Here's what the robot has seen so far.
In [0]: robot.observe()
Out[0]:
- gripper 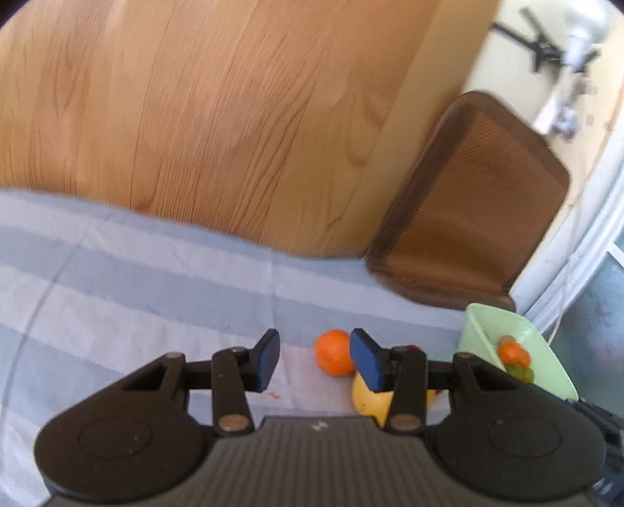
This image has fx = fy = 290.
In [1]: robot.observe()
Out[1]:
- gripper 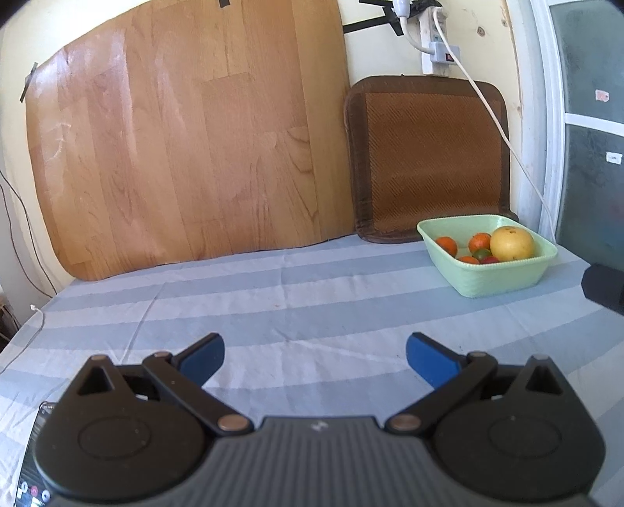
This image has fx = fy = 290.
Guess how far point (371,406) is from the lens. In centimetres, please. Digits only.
21.8
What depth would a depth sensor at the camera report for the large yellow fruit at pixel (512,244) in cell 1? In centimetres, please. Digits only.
30.8
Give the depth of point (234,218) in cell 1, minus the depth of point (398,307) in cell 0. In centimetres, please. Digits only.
16.8
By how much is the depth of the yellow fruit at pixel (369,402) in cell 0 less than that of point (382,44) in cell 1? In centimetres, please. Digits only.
23.9
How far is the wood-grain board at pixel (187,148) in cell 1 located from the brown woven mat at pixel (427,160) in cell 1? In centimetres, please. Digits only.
46.4
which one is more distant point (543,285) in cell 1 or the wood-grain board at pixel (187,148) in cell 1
wood-grain board at pixel (187,148) in cell 1
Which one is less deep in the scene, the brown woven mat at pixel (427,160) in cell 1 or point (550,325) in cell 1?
point (550,325) in cell 1
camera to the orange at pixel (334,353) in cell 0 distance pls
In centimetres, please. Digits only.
21.8
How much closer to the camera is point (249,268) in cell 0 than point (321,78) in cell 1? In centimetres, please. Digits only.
12.4
